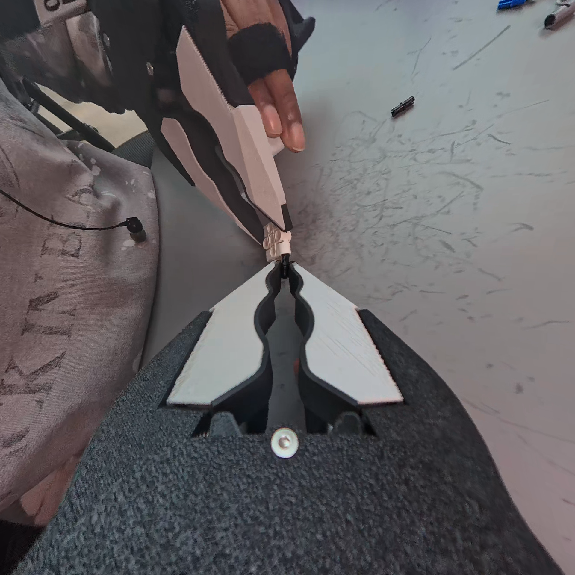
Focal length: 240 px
Depth reading at the point at (428,59)? Roughly is fine. Say it as you would aloud. Nineteen centimetres
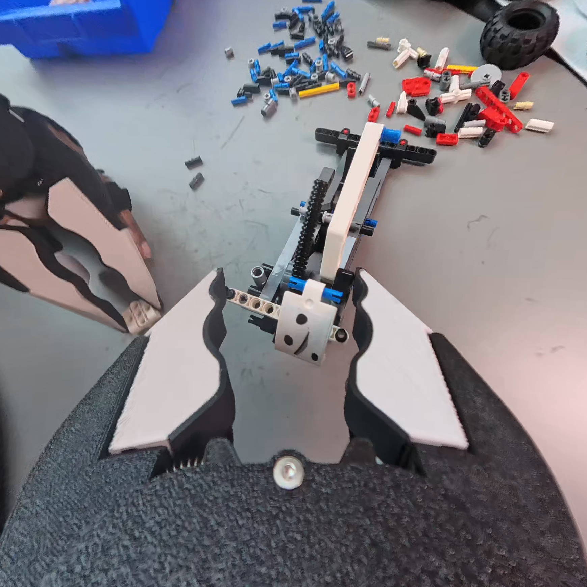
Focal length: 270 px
Depth reading at the point at (582,352)? Roughly is fine. Say it as you would aloud. Seventeen centimetres
